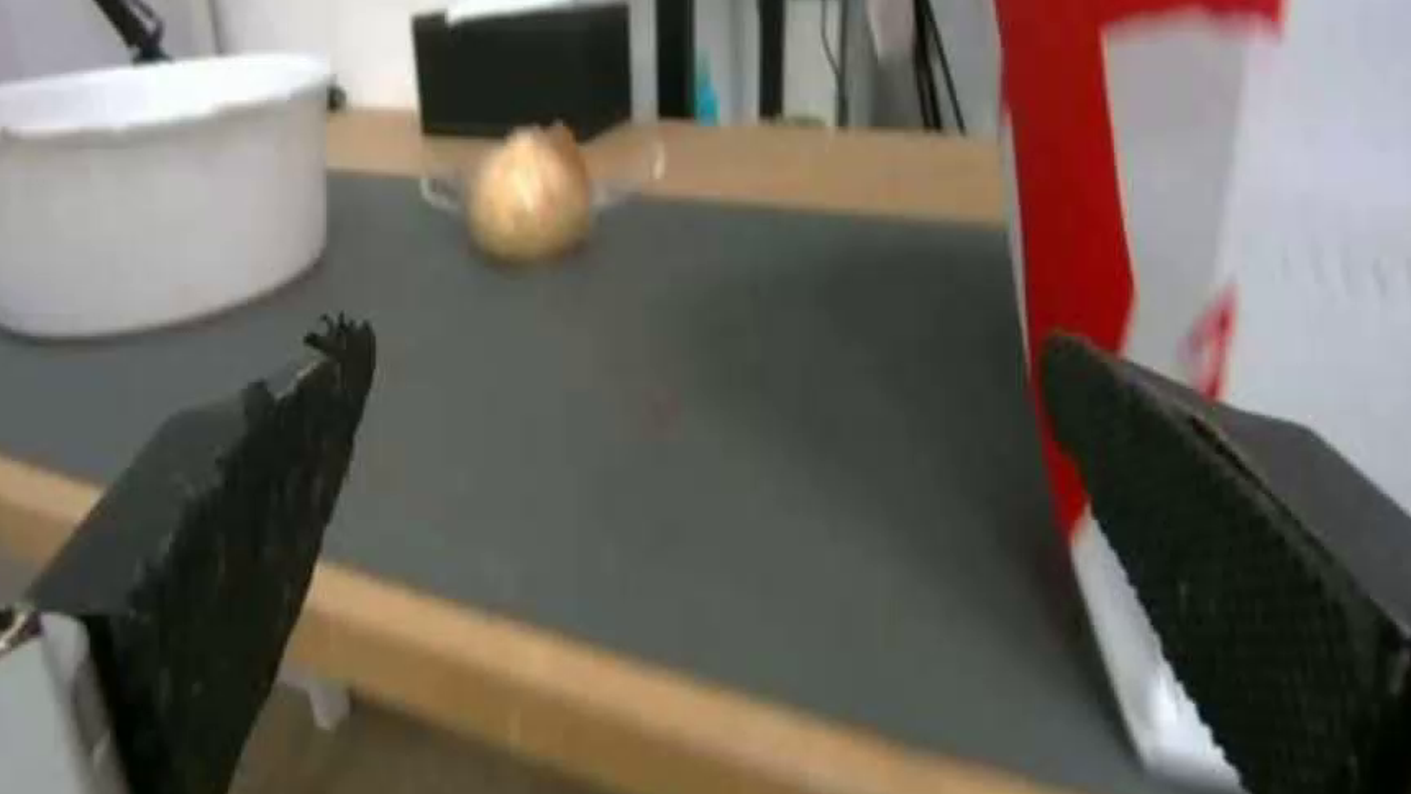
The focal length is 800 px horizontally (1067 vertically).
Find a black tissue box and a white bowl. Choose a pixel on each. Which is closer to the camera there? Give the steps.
Black tissue box: at (507, 73), depth ≈ 82.8 cm
White bowl: at (125, 199), depth ≈ 42.3 cm
Depths: 42.3 < 82.8
Closer: white bowl
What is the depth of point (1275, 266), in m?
0.185
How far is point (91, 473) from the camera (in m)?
0.364
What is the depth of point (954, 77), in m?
2.850
